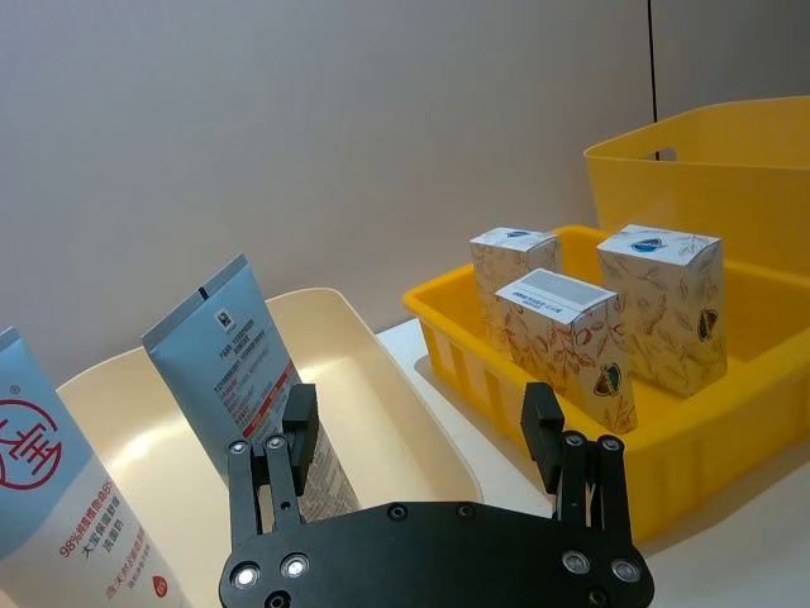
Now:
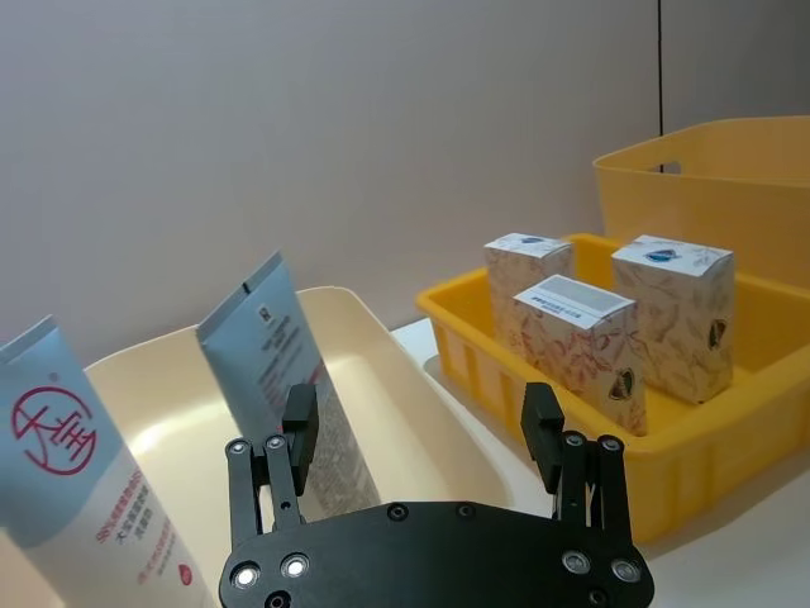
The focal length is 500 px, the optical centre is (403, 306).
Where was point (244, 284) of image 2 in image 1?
[202, 289]
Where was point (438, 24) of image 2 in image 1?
[418, 18]
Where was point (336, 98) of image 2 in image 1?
[316, 97]
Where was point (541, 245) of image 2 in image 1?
[526, 238]
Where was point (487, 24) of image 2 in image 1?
[469, 16]
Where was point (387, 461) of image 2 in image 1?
[374, 464]
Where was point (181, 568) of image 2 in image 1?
[155, 579]
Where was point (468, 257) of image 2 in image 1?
[456, 253]
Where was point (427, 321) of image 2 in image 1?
[415, 321]
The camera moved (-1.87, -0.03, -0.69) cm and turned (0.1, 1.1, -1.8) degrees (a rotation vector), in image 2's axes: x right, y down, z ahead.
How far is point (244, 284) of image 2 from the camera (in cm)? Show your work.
Match in image 1: (202, 289)
Lens distortion: small
With the camera's turn undone = (202, 289) rotated by (-0.1, -1.1, 1.8) degrees = (191, 283)
Disparity in x = 191 - 244 = -53 px
Pixels from centre = 191 - 403 = -212 px
Depth = (focal length * move right - pixels from centre * move ahead) / disparity = (500 * (-1.87) - (-212) * (-0.69)) / (-53) = (-935 - 146.28) / (-53) = -1081.28 / (-53) = 20.4 cm
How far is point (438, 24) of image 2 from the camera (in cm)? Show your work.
Match in image 1: (418, 18)
Lens distortion: small
With the camera's turn undone = (418, 18) rotated by (-0.1, -1.1, 1.8) degrees = (417, 20)
Disparity in x = 417 - 438 = -21 px
Pixels from centre = 417 - 403 = 14 px
Depth = (focal length * move right - pixels from centre * move ahead) / disparity = (500 * (-1.87) - 14 * (-0.69)) / (-21) = (-935 - (-9.66)) / (-21) = -925.34 / (-21) = 44.1 cm
